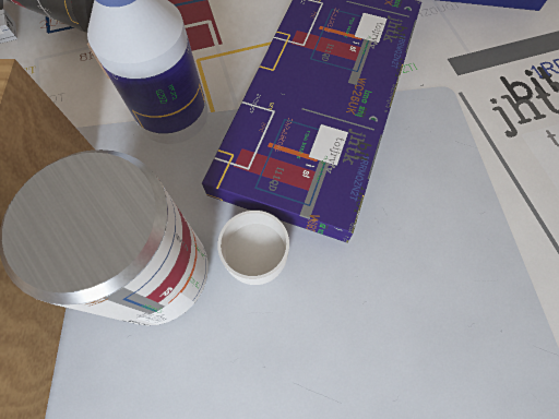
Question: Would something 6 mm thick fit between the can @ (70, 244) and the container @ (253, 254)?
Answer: Yes

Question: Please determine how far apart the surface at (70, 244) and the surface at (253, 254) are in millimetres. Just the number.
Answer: 128

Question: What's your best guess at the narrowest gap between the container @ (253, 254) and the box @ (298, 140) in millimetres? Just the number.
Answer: 7

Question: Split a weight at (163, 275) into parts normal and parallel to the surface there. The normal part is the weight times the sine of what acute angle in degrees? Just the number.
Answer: 0

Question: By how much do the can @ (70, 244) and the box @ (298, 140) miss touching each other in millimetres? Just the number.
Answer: 31

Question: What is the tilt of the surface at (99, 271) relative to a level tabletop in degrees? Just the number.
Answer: 0

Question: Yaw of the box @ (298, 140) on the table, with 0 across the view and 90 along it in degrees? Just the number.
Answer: 70

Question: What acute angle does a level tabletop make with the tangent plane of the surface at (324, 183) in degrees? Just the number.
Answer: 0

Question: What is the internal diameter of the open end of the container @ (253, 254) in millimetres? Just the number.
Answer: 44

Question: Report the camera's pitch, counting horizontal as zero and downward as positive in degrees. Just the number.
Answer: 68

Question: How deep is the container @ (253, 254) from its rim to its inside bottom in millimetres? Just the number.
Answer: 19

